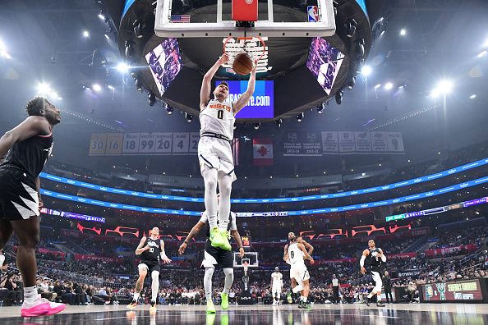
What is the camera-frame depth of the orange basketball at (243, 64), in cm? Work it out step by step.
Edges: (242, 52), (242, 75)
True size across the view ≈ 33.5 cm
Size in pixels = 75 - 52 = 23 px
Focal length ≈ 330 px
Depth = focal length × true size / size in pixels = 330 × 33.5 / 23 = 480.7 cm
